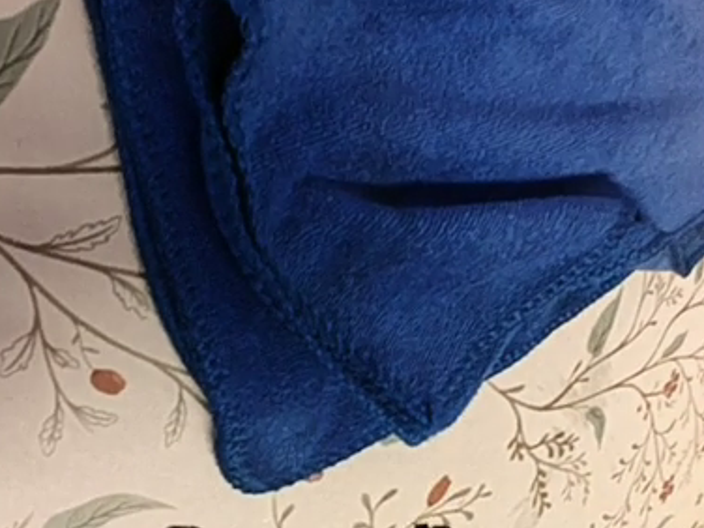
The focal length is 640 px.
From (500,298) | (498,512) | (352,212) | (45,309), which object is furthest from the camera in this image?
(498,512)

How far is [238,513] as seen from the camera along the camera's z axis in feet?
0.510

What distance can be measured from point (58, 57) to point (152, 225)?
0.131 feet

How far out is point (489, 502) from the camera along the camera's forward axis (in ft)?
0.711

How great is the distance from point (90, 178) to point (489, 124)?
10.1 centimetres

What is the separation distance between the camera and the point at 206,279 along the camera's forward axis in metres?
0.134

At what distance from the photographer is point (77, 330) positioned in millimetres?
125

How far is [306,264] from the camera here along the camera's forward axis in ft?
0.464

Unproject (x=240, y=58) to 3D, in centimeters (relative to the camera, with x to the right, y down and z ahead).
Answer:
(-2.0, -3.7, 11.0)

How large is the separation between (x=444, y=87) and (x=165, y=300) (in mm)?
84

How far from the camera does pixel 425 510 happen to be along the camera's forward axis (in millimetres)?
197

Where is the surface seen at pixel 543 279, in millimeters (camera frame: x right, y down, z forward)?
(55, 5, 177)

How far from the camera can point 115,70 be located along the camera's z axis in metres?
0.116

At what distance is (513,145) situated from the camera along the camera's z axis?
0.170 metres

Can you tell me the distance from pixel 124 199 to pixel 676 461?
32.5 cm

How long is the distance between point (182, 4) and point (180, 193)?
0.040 meters

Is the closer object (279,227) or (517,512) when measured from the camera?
(279,227)

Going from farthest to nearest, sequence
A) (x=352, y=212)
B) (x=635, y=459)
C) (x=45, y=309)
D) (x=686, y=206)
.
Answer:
(x=635, y=459) → (x=686, y=206) → (x=352, y=212) → (x=45, y=309)

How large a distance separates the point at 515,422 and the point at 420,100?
4.88 inches

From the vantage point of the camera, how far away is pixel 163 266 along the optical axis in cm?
13.0

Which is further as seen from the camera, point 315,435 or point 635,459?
point 635,459

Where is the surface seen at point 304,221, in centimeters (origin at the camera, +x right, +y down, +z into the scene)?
(-1.0, -0.9, 13.9)
